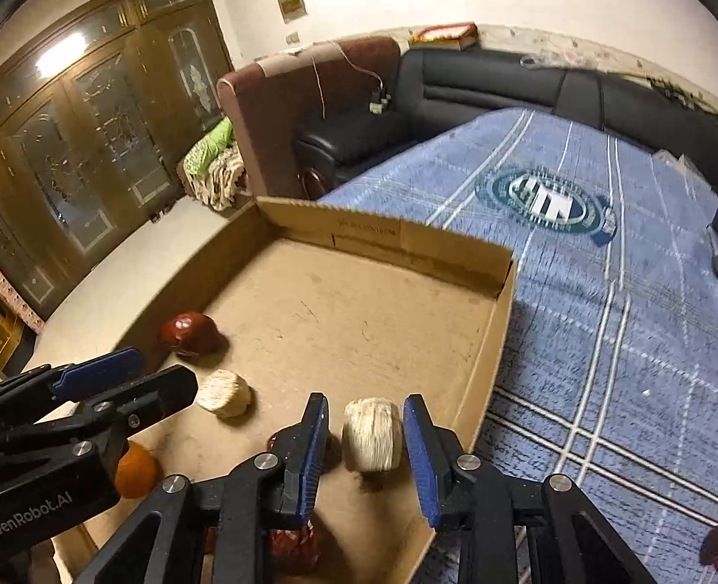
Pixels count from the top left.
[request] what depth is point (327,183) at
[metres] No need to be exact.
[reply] 1.29 m
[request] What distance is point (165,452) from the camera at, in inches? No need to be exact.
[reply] 6 in
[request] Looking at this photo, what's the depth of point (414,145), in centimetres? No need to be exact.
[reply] 127 cm
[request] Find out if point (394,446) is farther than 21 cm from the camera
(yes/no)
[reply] no
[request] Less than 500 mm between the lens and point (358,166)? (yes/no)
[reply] no
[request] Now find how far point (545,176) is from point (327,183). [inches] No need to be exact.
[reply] 44 in
